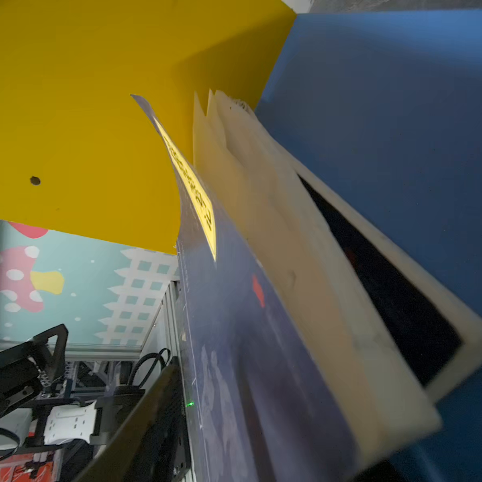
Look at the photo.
Q1. How far sideways, vertically and forward or back is the blue board at (461, 119) from the tool tip?
[A] left by 6.8 centimeters, down by 7.9 centimeters, forward by 2.5 centimeters
[B] right by 6.8 centimeters, up by 7.9 centimeters, forward by 2.5 centimeters
[C] right by 6.8 centimeters, down by 7.9 centimeters, forward by 2.5 centimeters
[D] left by 6.8 centimeters, up by 7.9 centimeters, forward by 2.5 centimeters
A1. B

